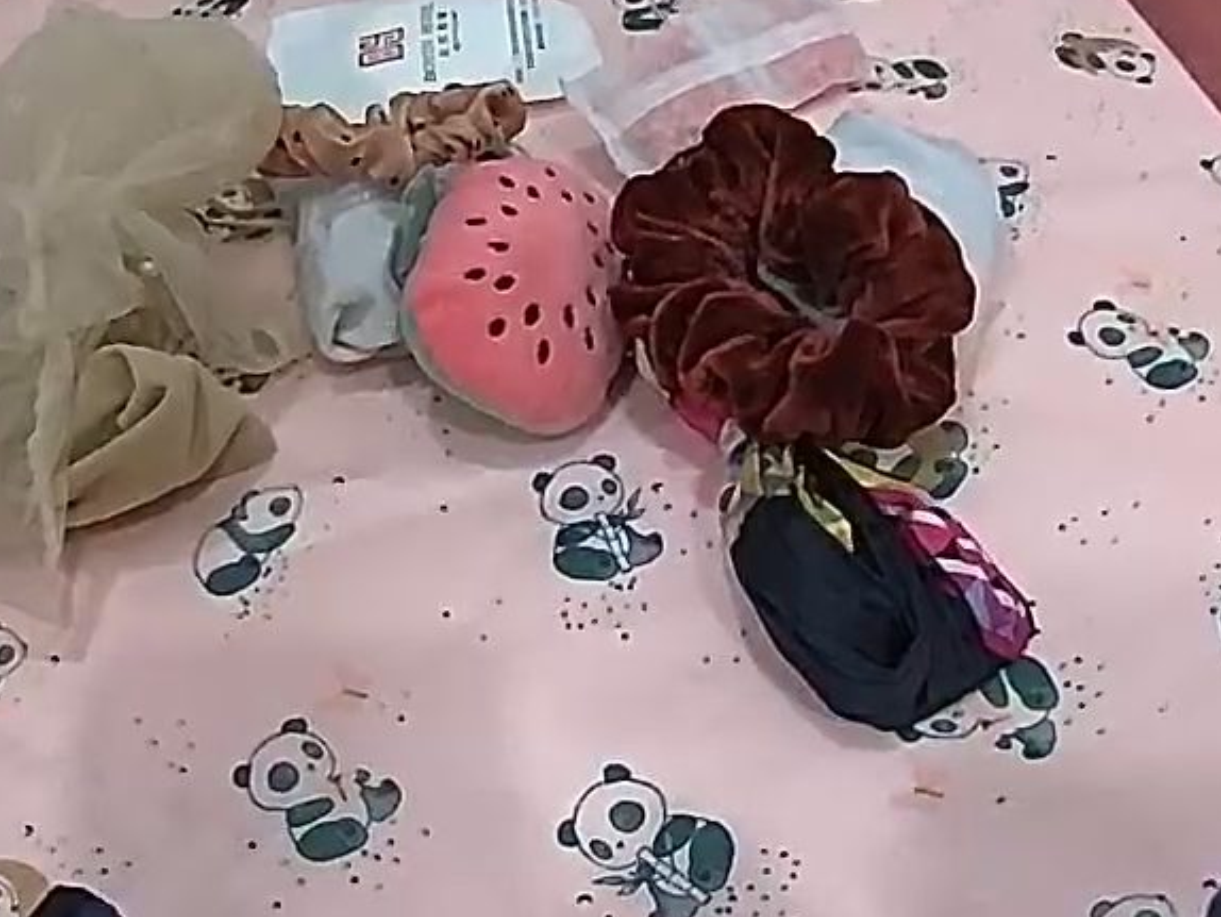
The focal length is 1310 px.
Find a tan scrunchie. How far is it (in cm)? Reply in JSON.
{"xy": [460, 122], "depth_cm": 32.1}
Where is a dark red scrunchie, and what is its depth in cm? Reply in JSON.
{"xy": [790, 294], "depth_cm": 29.3}
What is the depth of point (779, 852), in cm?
24.9
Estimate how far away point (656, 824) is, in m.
0.255
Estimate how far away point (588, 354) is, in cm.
30.7
